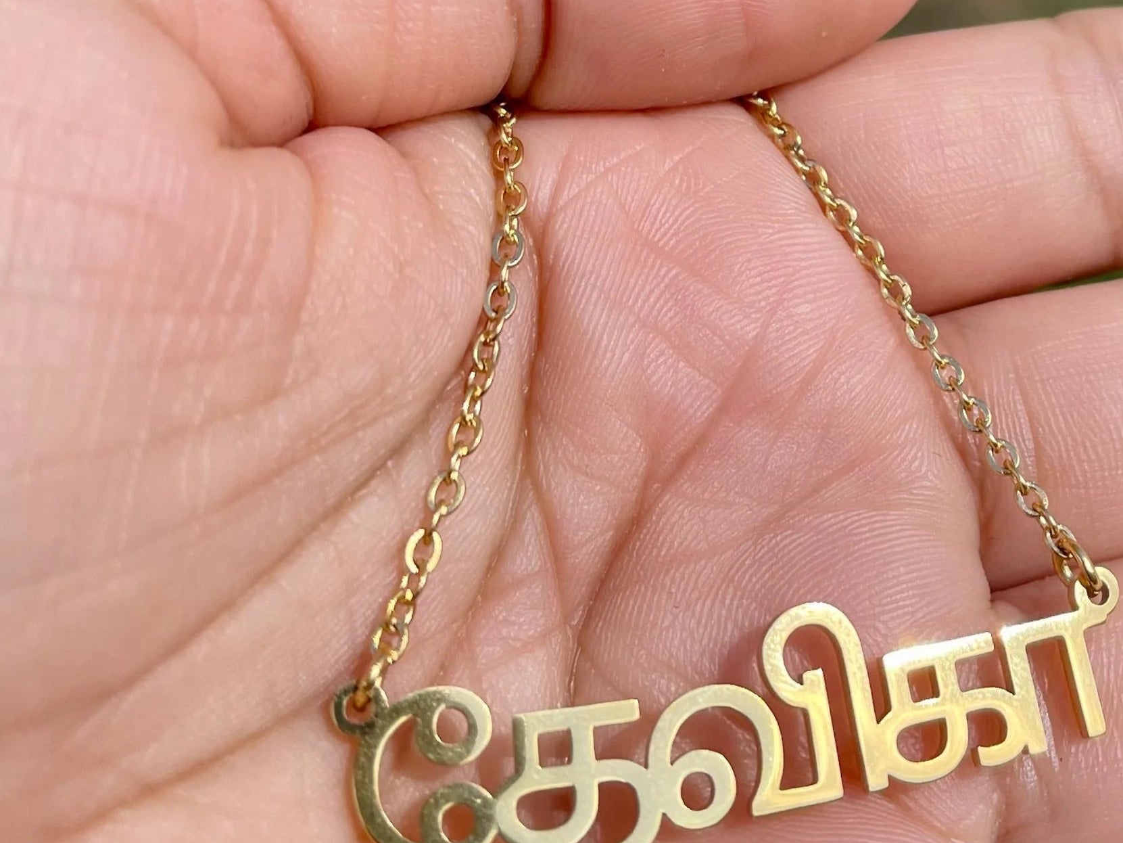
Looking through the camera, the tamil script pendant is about 149mm away.
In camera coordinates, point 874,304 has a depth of 167mm.
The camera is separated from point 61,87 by 136mm.
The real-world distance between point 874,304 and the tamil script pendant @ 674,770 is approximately 36mm.
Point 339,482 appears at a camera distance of 149mm.
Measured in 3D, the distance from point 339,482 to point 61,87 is 29mm.
